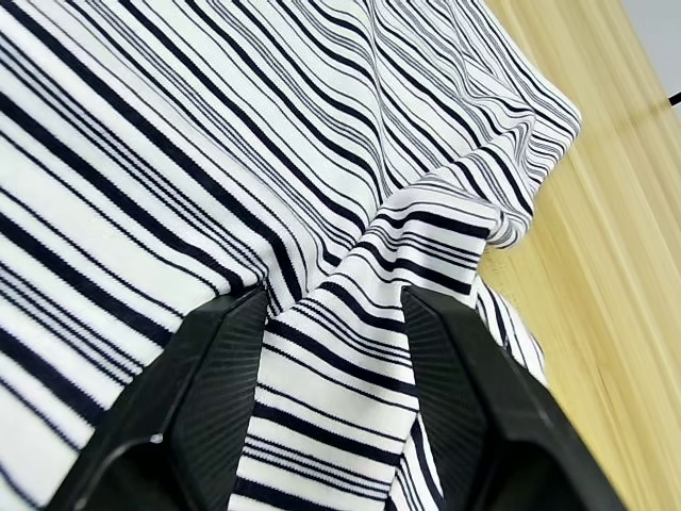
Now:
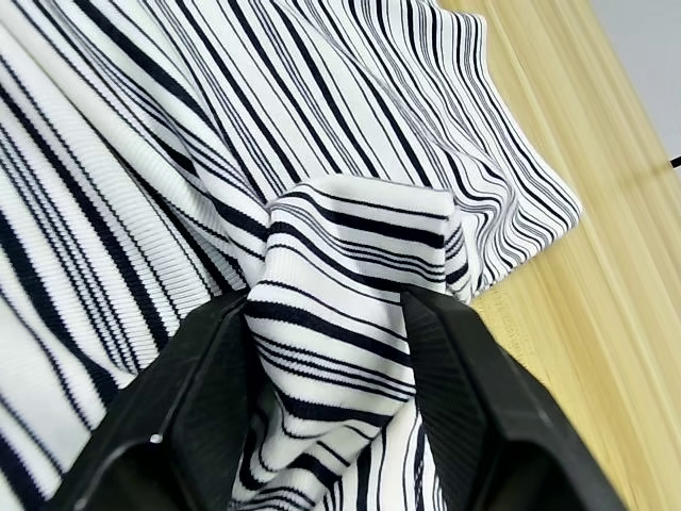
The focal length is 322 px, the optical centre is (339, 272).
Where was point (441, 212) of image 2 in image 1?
moved
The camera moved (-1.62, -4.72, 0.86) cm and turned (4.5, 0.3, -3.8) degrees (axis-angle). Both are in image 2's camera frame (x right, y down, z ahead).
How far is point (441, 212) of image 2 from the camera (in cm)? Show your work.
Same point in image 1: it moved, so can't triangulate
Depth ≈ 9.2 cm
